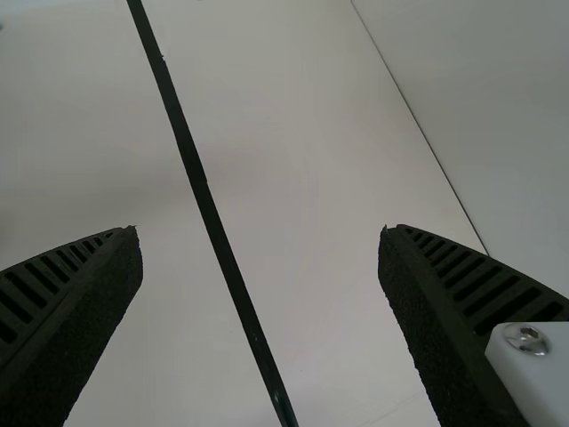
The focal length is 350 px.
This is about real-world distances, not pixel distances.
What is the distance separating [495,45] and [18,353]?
44.1 cm

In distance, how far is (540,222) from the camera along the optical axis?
0.370 m

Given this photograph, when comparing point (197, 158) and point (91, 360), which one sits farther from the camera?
point (197, 158)

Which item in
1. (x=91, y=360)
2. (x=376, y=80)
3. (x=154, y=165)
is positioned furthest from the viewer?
(x=376, y=80)

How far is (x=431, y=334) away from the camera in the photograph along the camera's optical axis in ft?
0.249

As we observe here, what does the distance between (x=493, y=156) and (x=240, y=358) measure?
36.0 cm

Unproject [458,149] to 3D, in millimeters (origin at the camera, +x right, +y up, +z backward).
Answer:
(220, 80, -442)

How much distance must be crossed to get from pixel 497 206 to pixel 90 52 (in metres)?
0.537

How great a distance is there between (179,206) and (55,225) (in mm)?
128

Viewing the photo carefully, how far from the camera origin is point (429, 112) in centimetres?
46.7

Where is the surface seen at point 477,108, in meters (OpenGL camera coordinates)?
(0.221, 0.120, -0.398)

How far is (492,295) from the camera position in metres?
0.077

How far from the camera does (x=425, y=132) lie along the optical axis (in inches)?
19.13

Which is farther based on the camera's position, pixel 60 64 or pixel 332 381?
pixel 60 64

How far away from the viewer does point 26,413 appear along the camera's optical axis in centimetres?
6.2

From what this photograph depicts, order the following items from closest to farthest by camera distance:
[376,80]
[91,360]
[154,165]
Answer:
[91,360] < [154,165] < [376,80]

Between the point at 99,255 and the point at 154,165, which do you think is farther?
the point at 154,165

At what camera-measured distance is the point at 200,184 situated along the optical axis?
0.408m

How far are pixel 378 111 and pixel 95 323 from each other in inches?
18.43

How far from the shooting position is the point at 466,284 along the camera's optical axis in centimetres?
8.0

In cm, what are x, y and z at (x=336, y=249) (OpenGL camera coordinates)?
(6.0, -4.3, -41.2)

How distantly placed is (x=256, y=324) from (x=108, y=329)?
0.964ft

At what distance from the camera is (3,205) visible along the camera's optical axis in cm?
36.4
